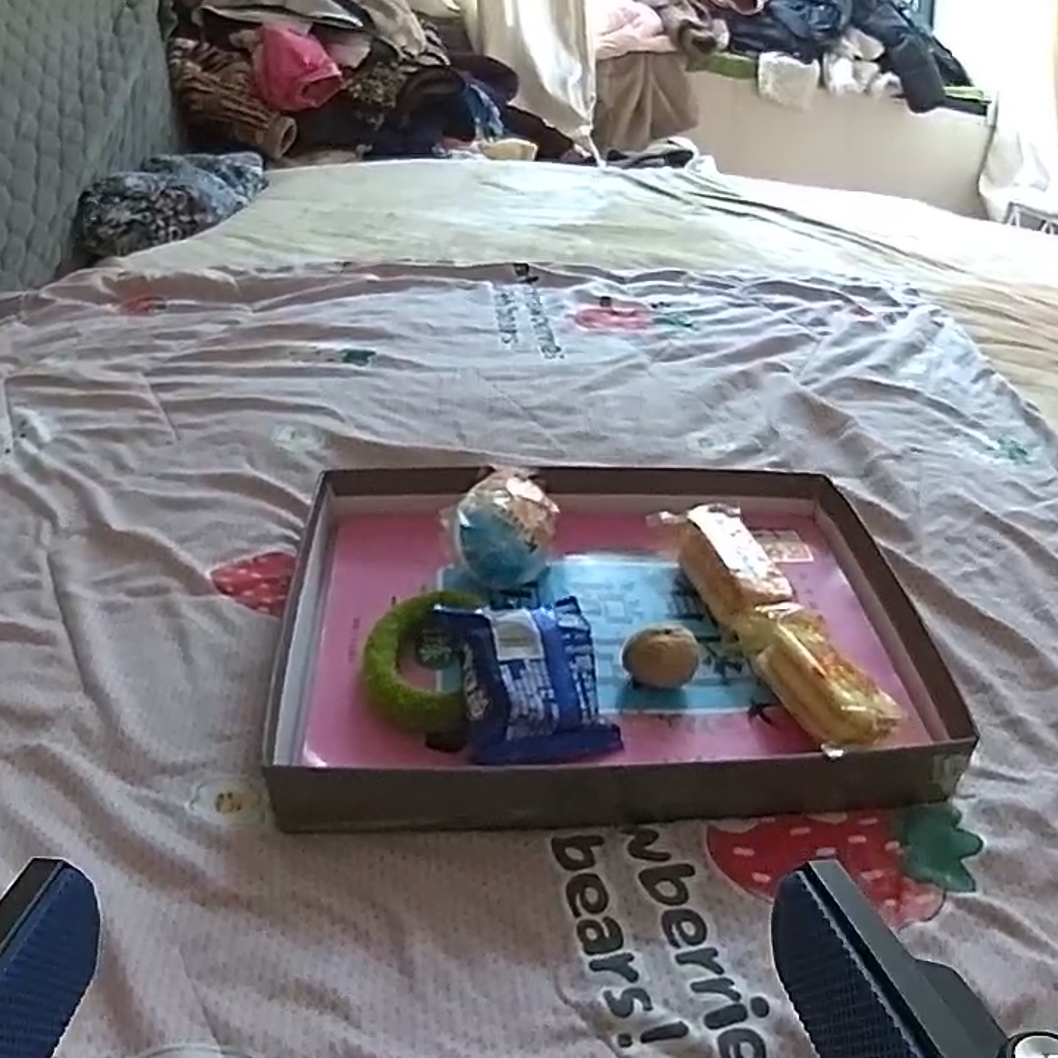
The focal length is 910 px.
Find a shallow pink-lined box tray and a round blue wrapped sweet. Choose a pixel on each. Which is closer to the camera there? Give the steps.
Shallow pink-lined box tray: at (606, 787), depth ≈ 34.8 cm
Round blue wrapped sweet: at (506, 526), depth ≈ 44.6 cm
Compare the depths: 34.8 < 44.6
Closer: shallow pink-lined box tray
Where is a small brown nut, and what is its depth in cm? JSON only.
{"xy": [661, 658], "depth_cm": 39.9}
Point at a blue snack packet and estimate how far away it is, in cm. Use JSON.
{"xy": [529, 680], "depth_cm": 37.2}
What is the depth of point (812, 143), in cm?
243.8
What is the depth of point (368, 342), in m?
0.739
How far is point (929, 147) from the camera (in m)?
2.394
